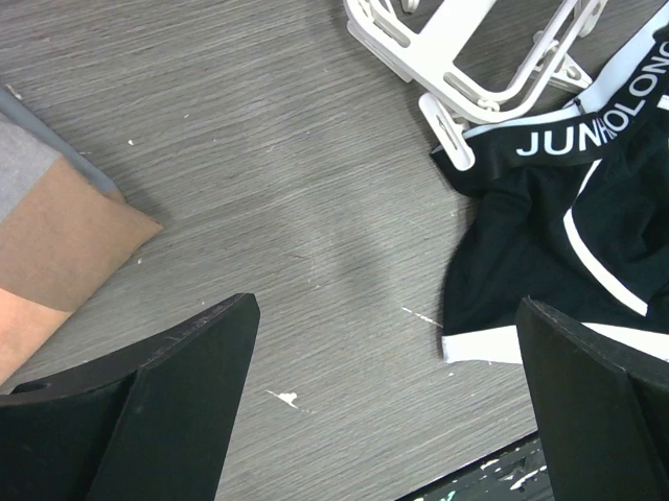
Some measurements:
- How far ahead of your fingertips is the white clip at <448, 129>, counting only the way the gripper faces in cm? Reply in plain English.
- Roughly 16.0 centimetres.
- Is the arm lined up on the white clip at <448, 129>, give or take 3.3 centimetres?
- nope
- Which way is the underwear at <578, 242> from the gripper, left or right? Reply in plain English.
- Hmm, right.
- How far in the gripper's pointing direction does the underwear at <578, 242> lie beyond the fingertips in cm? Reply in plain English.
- 13.0 centimetres more.
